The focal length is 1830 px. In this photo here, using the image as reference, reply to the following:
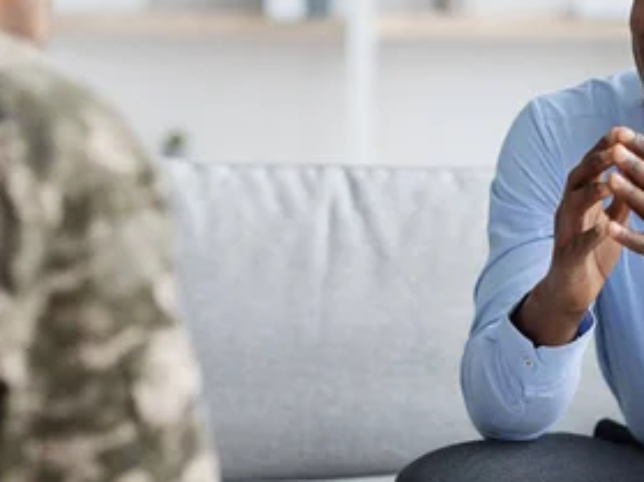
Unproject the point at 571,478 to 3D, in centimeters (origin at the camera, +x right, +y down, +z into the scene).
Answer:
(27, 26, 197)

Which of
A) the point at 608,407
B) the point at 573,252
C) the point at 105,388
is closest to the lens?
the point at 105,388

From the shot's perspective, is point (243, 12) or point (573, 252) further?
point (243, 12)

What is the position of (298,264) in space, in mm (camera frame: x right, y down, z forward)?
(-30, 30, 2410)

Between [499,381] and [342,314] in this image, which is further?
[342,314]

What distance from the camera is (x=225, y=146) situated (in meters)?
5.07

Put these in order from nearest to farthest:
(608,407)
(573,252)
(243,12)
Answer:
1. (573,252)
2. (608,407)
3. (243,12)

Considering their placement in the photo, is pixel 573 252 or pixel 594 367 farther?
pixel 594 367

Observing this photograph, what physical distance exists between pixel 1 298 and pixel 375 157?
400 cm

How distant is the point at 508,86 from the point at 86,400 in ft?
13.4

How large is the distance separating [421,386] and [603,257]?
49 centimetres

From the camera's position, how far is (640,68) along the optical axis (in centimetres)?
208

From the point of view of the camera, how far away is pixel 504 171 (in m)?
2.15

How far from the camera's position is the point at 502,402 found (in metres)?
2.00

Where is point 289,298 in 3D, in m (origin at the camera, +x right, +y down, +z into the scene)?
(-0.04, 0.07, 2.39)

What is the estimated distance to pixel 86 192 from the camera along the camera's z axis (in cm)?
94

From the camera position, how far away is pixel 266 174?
2514 mm

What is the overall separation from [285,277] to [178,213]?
17 centimetres

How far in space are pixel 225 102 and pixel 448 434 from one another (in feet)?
9.20

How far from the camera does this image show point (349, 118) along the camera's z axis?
15.6 feet

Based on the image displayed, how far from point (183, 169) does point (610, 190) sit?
32.6 inches

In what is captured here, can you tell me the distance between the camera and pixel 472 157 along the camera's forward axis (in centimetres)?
500

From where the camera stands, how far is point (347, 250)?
2.42 meters
